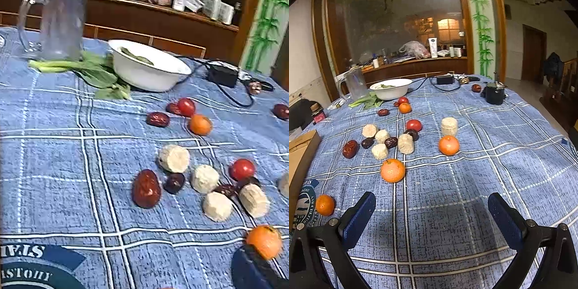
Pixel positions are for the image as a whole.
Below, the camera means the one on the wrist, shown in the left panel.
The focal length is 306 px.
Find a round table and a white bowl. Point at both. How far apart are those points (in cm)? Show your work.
Round table: pixel (57, 141), depth ≈ 35.1 cm
White bowl: pixel (149, 67), depth ≈ 45.2 cm
Difference in the image plane ≈ 17.2 cm
Depth difference = 45.2 − 35.1 = 10.1 cm
Total distance = √(difference in the image plane² + depth difference²) = √(17.2² + 10.1²) = 19.9 cm
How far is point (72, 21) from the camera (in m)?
0.492
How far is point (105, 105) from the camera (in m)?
0.434
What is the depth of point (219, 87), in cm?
55.6
